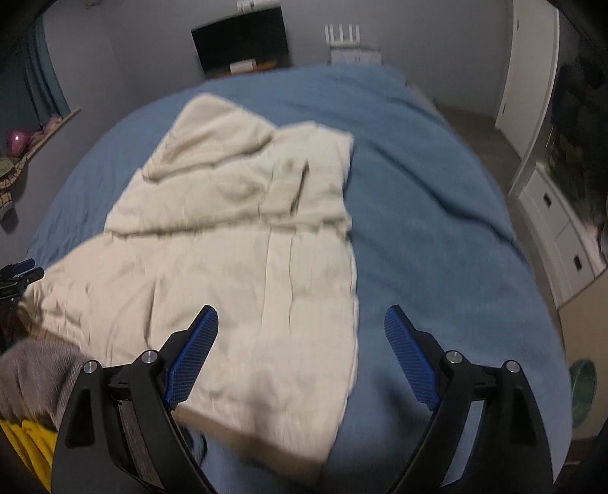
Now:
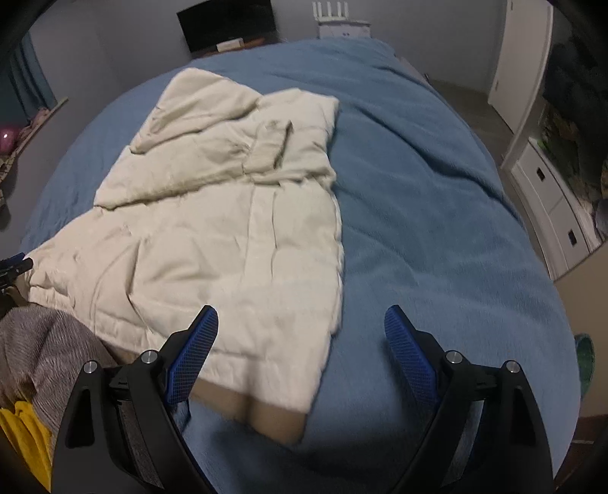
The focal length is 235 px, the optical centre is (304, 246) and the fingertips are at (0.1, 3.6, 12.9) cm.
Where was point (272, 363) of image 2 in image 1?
[293, 420]
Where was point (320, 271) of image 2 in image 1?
[337, 330]
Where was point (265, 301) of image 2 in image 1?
[284, 359]
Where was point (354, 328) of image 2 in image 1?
[367, 382]
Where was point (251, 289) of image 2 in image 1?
[270, 344]
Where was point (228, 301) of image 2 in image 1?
[248, 354]
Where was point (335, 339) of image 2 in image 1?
[351, 398]
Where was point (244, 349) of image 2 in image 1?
[265, 403]
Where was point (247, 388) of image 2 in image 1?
[269, 439]
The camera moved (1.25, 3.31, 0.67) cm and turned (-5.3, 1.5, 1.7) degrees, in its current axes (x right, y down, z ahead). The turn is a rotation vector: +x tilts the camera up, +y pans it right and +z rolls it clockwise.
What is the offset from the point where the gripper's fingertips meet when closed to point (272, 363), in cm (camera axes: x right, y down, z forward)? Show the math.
Same point in image 1: (293, 420)
Lens distortion: too large to triangulate
Depth by eye: about 13.7 cm
Right of the camera: about -2.0 cm
Down from the camera: about 7.6 cm
Offset = (right, down, depth) - fingertips = (-2.0, 7.6, 13.7) - (0.1, 3.6, 12.9) = (-2.1, 4.0, 0.8) cm
Would closing now pinch that exact spot? no
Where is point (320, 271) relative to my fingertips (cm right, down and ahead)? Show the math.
Same point in image 1: (337, 330)
Lens distortion: too large to triangulate
Depth by eye: about 19.9 cm
Right of the camera = (x - centre x) * depth / focal length = (320 - 304) * 19.9 / 235 = 1.4 cm
Down from the camera = (y - centre y) * depth / focal length = (271 - 246) * 19.9 / 235 = 2.1 cm
Offset = (right, down, depth) - fingertips = (1.4, 2.1, 19.9) - (0.1, 3.6, 12.9) = (1.3, -1.5, 7.0) cm
Would closing now pinch that exact spot? no
